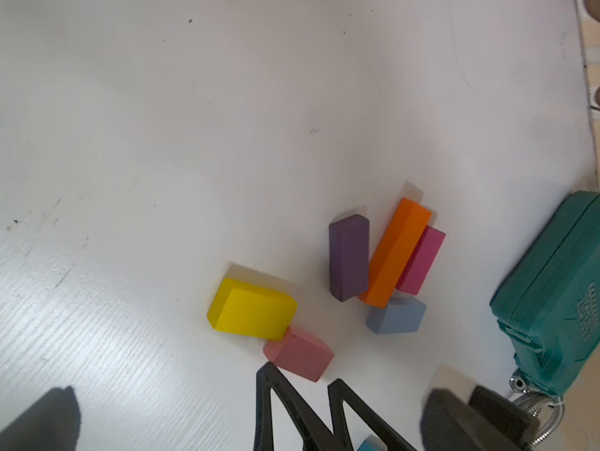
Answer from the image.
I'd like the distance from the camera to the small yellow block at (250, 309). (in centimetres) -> 24.1
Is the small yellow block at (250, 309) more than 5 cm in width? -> no
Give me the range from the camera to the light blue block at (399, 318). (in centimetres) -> 33.0
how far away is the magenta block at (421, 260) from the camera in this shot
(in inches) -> 12.5
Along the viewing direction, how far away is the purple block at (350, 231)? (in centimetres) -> 26.7
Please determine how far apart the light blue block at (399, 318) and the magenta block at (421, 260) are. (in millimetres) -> 55
